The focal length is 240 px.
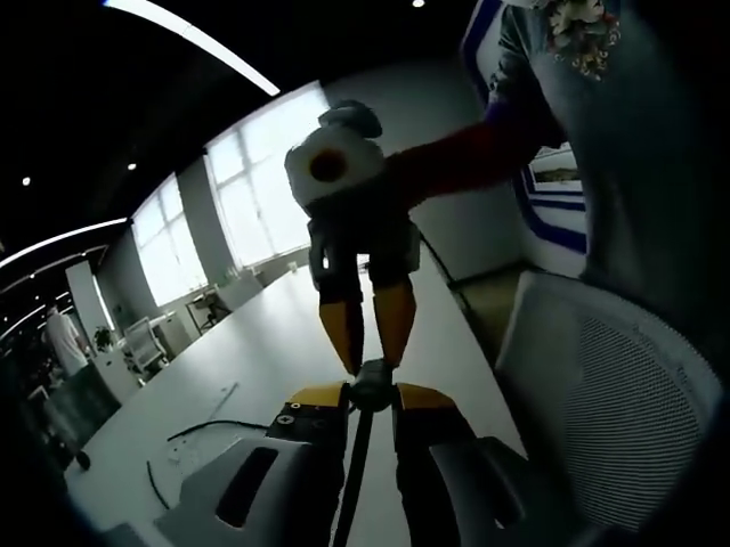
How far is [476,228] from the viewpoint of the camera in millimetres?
2303

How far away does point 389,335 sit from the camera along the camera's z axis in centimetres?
13.4

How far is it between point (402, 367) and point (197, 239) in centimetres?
361.0

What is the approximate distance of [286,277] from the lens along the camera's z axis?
1.852 metres

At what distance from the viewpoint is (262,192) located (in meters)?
2.577

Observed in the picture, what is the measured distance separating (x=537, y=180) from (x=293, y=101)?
2659 millimetres

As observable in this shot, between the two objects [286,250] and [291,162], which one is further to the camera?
[286,250]

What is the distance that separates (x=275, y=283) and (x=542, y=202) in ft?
7.537

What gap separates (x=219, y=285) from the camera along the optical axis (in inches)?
118.16

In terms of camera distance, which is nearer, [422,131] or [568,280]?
[568,280]

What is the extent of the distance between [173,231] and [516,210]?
4861mm

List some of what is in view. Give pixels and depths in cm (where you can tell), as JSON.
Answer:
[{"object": "windows", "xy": [264, 194]}, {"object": "gland", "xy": [371, 389], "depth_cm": 10.7}]

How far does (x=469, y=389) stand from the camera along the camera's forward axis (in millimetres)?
310

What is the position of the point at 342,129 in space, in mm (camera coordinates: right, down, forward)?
(-18, -103, 148)

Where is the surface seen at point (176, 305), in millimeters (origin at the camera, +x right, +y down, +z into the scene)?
(-3514, 559, 3363)

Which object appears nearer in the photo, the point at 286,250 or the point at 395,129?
the point at 395,129

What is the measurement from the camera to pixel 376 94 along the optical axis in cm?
200.3

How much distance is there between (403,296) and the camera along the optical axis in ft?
0.460
